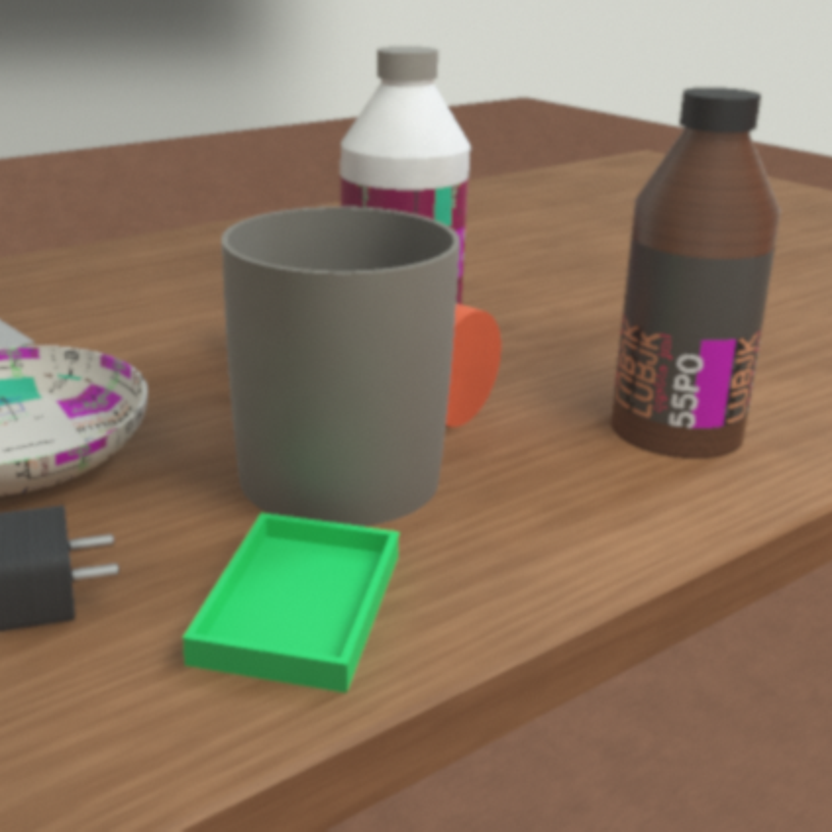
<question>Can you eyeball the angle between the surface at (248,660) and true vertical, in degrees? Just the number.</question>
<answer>0</answer>
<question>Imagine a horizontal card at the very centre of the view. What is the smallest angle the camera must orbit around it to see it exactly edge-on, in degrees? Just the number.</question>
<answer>25</answer>
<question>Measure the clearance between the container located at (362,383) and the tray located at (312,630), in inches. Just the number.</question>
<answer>0.5</answer>
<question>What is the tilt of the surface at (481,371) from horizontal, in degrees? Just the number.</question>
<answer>90</answer>
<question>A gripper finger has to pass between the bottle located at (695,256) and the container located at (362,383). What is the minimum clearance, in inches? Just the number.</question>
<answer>3.3</answer>
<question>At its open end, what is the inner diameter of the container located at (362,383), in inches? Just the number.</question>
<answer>3.3</answer>
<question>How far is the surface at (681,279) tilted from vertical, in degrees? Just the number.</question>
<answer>0</answer>
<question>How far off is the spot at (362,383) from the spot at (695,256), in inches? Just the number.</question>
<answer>5.9</answer>
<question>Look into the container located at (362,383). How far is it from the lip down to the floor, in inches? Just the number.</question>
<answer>3.7</answer>
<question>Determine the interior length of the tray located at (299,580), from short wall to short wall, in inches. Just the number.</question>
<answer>2.8</answer>
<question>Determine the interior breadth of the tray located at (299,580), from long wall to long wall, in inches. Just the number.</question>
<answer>1.8</answer>
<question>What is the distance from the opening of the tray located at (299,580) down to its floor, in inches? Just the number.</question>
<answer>0.3</answer>
